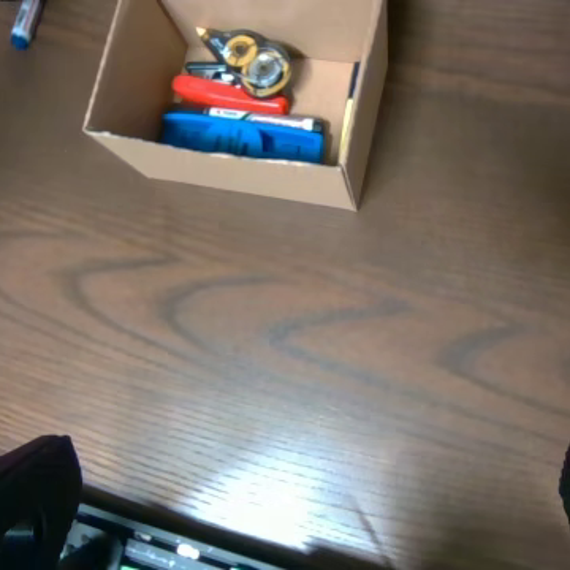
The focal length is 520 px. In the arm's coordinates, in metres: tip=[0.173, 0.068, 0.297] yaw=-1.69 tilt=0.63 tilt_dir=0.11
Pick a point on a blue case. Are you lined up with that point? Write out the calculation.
Blue case: at (205, 133)
Spot straight below the gripper: (381, 399)
Offset right in the picture ≈ -0.139 m
Offset up in the picture ≈ 0.214 m
Picture right, in the arm's axes = (cos(yaw), sin(yaw)) = (cos(-1.69), sin(-1.69)) = (-0.119, -0.993)
Picture up, in the arm's axes = (-sin(yaw), cos(yaw)) = (0.993, -0.119)
Move = offset right × picture right + offset up × picture up = -0.139 × (-0.119, -0.993) + 0.214 × (0.993, -0.119) = (0.229, 0.113) m
Target = tip + move = (0.173, 0.068) + (0.229, 0.113) = (0.402, 0.181) m
Distance to move = √(0.229² + 0.113²) = 0.255 m
Lined up (within 0.02 m)? 0.255 ≥ 0.02, so no
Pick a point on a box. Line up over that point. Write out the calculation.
Box: at (331, 30)
Spot straight below the gripper: (381, 399)
Offset right in the picture ≈ -0.033 m
Offset up in the picture ≈ 0.288 m
Picture right, in the arm's axes = (cos(yaw), sin(yaw)) = (cos(-1.69), sin(-1.69)) = (-0.119, -0.993)
Picture up, in the arm's axes = (-sin(yaw), cos(yaw)) = (0.993, -0.119)
Move = offset right × picture right + offset up × picture up = -0.033 × (-0.119, -0.993) + 0.288 × (0.993, -0.119) = (0.290, -0.002) m
Target = tip + move = (0.173, 0.068) + (0.290, -0.002) = (0.463, 0.066) m
Distance to move = √(0.290² + (-0.002)²) = 0.290 m
Lined up before the move (within 0.02 m)? 0.290 ≥ 0.02, so no
